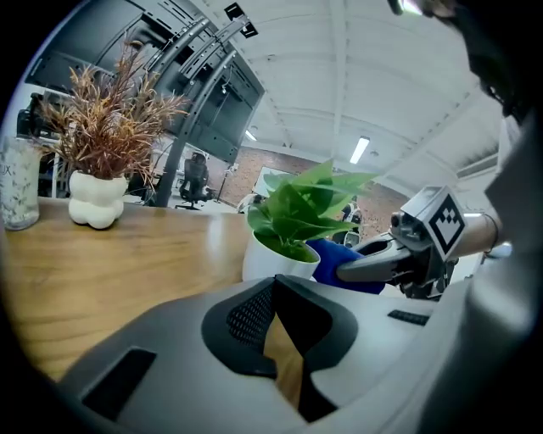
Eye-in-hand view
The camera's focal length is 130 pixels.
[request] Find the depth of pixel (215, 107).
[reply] 0.51 m.
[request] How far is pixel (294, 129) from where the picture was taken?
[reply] 2.76 m.
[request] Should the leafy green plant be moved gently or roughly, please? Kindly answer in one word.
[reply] Gently
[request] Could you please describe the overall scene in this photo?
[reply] A wooden table holds potted plants in a large room with a white ceiling and a brick wall. A gripper's black fingers are in the foreground, and another robotic arm with a black-and-white marker reaches in from the right, near something blue. Large dark screens on a metal frame stand in the background.
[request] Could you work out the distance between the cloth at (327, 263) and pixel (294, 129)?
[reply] 3.45 m.
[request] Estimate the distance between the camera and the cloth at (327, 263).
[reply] 0.17 m.
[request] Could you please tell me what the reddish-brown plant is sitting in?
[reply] A rounded white vase
